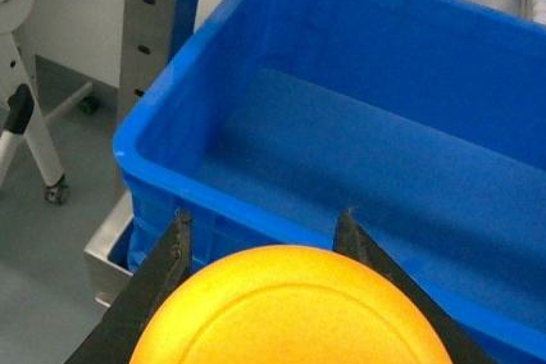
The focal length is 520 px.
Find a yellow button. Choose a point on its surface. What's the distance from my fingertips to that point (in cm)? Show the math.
Where the fingertips would meet: at (259, 234), depth ≈ 10.1 cm
Yellow button: at (294, 337), depth ≈ 6.1 cm
Ahead = object depth − fingertip depth = 6.1 − 10.1 = -4.0 cm
Right of the fingertips ≈ 0.1 cm
Down from the fingertips ≈ 0.3 cm
Straight-line distance = √(ahead² + right² + down²) = √((-4.0)² + 0.1² + 0.3²) = 4.0 cm
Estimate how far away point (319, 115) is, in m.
0.568
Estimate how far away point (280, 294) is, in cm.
6.5
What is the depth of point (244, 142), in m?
0.535
